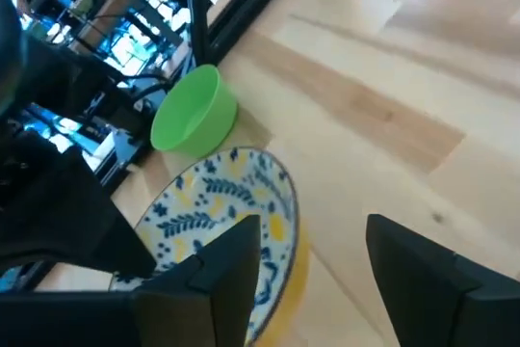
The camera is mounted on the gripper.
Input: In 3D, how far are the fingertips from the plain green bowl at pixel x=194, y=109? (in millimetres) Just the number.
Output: 356
